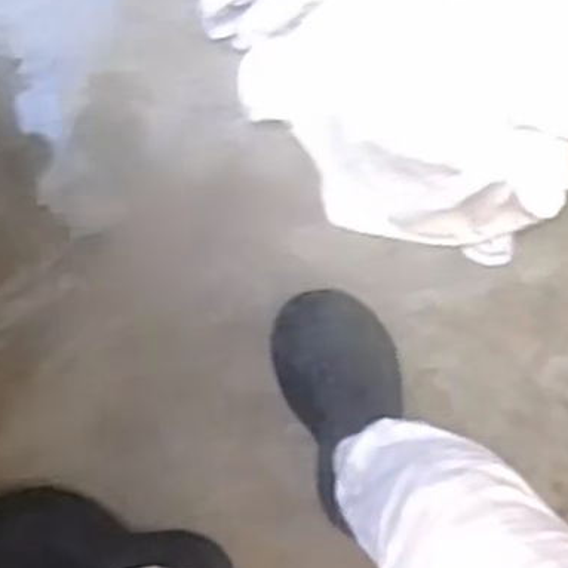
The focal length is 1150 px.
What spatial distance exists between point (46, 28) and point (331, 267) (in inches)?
13.72

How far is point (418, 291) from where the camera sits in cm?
113.0

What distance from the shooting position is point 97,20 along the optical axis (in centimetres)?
105.5

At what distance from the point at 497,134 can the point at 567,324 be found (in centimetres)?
24.4

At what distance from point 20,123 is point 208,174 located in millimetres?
182

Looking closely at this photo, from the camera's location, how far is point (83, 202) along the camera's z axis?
1087 mm

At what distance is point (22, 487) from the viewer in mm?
1098

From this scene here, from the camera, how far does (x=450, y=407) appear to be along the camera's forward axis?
1143 mm

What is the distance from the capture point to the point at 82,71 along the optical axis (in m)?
1.064

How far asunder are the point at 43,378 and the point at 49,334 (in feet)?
0.139

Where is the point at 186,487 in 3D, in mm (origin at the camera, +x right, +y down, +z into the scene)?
(-95, 195, 1125)

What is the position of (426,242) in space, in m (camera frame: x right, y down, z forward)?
(0.138, -0.040, 1.119)

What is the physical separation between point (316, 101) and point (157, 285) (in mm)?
233

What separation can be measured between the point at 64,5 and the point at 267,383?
40.5 centimetres

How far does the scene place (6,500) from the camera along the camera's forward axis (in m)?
1.079

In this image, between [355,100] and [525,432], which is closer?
[355,100]

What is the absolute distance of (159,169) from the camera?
3.579ft

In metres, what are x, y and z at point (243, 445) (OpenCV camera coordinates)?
(-0.039, 0.155, 1.124)

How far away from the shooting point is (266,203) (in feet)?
3.596
